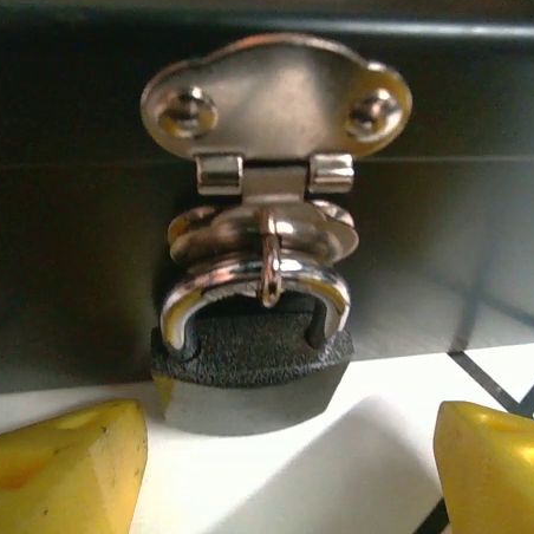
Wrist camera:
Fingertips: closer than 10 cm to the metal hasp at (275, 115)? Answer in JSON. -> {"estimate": true}
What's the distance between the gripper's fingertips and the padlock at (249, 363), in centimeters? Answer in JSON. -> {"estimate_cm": 2.3}
